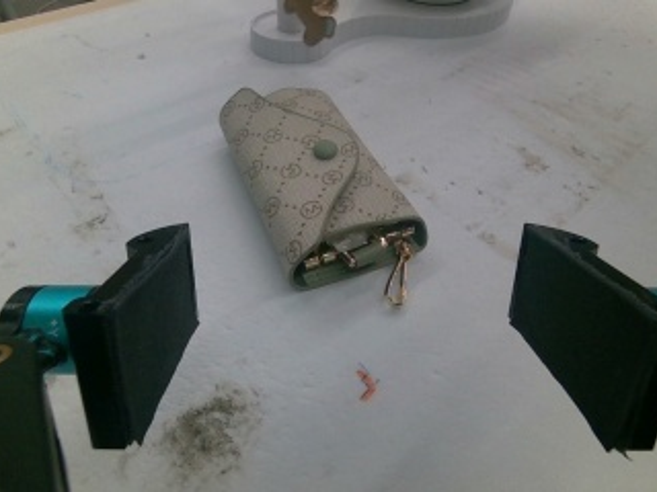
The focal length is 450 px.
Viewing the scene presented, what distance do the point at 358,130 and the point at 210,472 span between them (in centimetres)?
19.1

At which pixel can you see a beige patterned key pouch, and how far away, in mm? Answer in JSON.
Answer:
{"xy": [321, 185], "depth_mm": 179}

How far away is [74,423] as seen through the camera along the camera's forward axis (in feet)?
0.445

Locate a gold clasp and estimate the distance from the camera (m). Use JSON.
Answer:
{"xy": [399, 277], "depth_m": 0.186}

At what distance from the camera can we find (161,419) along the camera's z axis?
143 mm

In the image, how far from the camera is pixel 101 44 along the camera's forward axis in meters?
0.315

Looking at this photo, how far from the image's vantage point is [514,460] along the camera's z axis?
14.2 cm

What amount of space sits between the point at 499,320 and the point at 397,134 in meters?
0.126

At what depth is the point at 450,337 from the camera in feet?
0.558

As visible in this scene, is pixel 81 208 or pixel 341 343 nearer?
pixel 341 343

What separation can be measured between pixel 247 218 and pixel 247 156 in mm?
28

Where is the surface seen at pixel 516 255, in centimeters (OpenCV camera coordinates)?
(8.3, 0.4, 20.0)

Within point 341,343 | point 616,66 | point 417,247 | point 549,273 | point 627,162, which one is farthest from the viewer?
point 616,66

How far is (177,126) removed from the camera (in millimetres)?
252

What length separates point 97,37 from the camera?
12.65 inches

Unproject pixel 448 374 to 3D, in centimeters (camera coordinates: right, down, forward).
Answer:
(4.3, 4.6, 16.0)

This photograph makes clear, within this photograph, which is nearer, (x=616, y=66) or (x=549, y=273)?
(x=549, y=273)

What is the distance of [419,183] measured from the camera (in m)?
0.229

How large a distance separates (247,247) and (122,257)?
0.053 m
